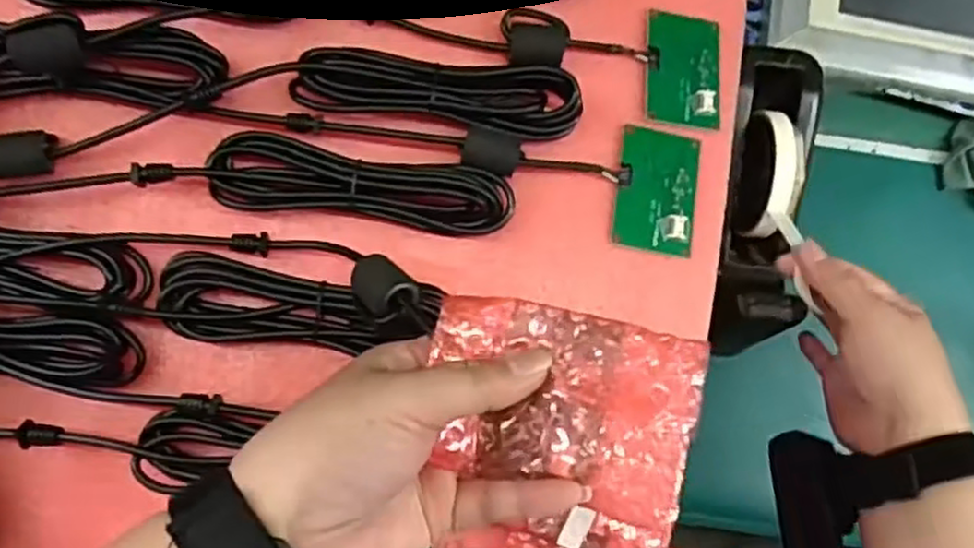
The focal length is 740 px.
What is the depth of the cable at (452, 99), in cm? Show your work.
Opposite edges: (290, 82), (583, 111)
Physical size ≈ 15.3 cm
Size in pixels = √((583 − 290)² + (111 − 82)²) = 294 px
Distance from the camera = focal length × physical size ÷ size in pixels = 740 × 15.3 ÷ 294 = 38.5 cm
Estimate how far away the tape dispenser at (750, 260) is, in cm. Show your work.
Opposite edges: (791, 49), (756, 345)
Physical size ≈ 20.2 cm
Size in pixels = √((791 − 756)² + (345 − 49)²) = 298 px
Distance from the camera = focal length × physical size ÷ size in pixels = 740 × 20.2 ÷ 298 = 50.2 cm
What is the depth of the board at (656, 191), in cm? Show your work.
Opposite edges: (662, 131), (649, 251)
Physical size ≈ 6.6 cm
Size in pixels = √((662 − 649)² + (251 − 131)²) = 121 px
Distance from the camera = focal length × physical size ÷ size in pixels = 740 × 6.6 ÷ 121 = 40.4 cm
